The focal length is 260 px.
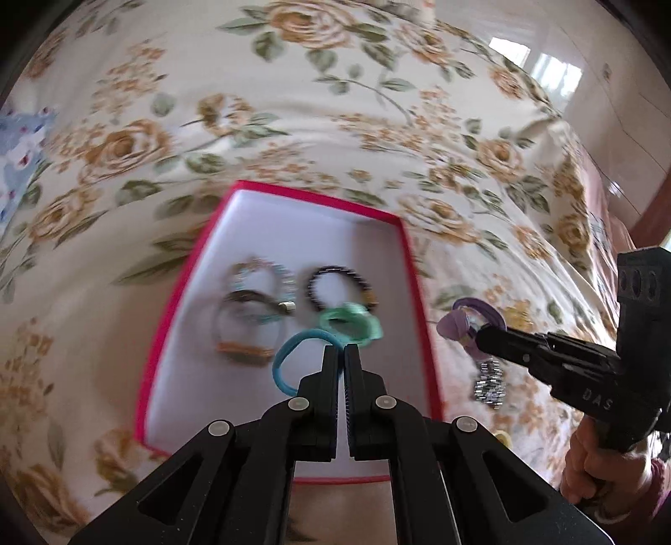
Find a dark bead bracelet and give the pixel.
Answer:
(338, 287)

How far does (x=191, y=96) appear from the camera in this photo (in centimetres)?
28.8

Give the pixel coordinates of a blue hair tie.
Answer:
[275, 367]

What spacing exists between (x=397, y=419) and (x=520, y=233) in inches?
21.96

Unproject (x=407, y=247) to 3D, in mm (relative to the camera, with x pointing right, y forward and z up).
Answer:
(77, 289, 46)

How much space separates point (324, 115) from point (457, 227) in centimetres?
31.9

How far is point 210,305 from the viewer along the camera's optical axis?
0.201 metres

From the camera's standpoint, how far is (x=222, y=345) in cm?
16.8

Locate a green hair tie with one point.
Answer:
(350, 325)

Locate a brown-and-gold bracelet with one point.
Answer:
[243,336]

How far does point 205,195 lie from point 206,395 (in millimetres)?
247

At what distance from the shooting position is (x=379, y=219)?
32.1cm

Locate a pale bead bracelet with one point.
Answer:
(262, 273)

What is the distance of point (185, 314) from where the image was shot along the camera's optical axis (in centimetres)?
18.6

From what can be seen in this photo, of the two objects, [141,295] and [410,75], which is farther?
[410,75]

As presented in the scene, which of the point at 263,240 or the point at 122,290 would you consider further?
the point at 263,240

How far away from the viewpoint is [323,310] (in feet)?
0.749

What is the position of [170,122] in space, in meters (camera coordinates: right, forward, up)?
(-0.282, 0.293, 0.275)

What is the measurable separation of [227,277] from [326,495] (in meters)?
0.201

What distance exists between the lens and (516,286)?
0.333 meters

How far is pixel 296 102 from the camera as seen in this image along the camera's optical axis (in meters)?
0.376

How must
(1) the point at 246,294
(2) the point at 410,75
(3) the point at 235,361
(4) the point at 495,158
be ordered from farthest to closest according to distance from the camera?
(4) the point at 495,158
(2) the point at 410,75
(1) the point at 246,294
(3) the point at 235,361
